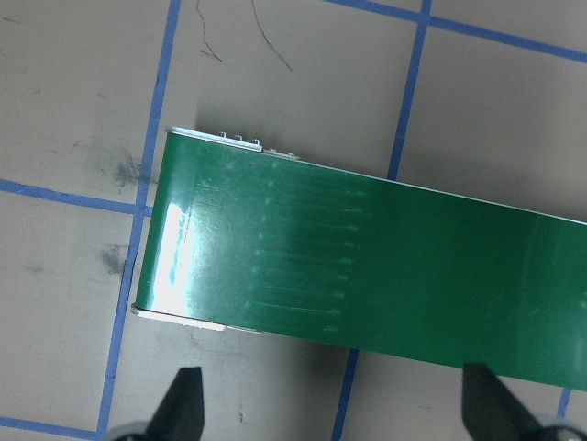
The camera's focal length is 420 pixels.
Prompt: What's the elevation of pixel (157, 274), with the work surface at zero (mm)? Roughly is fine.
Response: ~70 millimeters

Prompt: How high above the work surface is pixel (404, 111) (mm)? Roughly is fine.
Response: ~0 millimeters

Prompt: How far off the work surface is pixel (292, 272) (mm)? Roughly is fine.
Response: ~69 millimeters

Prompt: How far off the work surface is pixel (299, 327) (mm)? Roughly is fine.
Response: ~70 millimeters

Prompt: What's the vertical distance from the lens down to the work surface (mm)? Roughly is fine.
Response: ~429 millimeters

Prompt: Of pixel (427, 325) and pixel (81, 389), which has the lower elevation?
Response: Pixel (81, 389)

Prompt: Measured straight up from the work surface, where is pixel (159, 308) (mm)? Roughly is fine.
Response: ~70 millimeters

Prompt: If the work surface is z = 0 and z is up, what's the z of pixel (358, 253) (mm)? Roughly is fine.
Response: ~69 millimeters

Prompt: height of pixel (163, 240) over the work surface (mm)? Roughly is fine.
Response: ~69 millimeters

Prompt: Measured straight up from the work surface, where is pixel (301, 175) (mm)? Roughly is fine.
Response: ~69 millimeters

